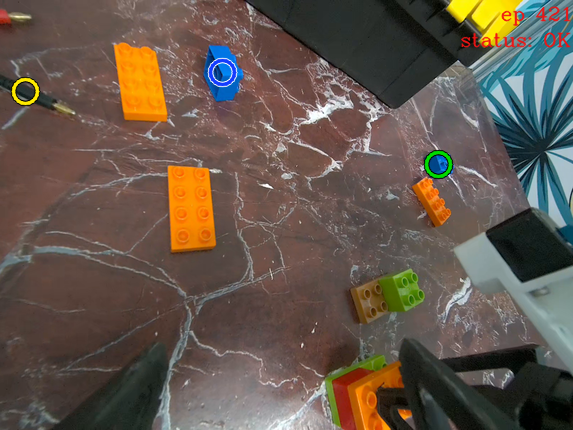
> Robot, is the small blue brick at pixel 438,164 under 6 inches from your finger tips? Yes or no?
No.
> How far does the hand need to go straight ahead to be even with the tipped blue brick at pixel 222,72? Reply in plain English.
Ignoring sideways offset, the tipped blue brick at pixel 222,72 is ahead of the fingertips along the gripper's pointing direction by 7.3 inches.
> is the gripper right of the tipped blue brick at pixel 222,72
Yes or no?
Yes.
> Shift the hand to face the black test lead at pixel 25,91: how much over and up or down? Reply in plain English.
To point right at the black test lead at pixel 25,91, I need to shift 7.0 inches left and 3.3 inches up.
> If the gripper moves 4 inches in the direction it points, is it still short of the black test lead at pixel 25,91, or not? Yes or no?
Yes.
